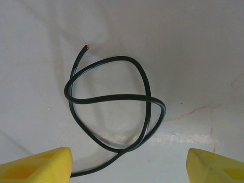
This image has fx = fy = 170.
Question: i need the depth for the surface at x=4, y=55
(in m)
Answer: 0.153

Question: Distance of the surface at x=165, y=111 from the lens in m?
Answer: 0.127

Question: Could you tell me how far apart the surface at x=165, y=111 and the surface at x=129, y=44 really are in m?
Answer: 0.056

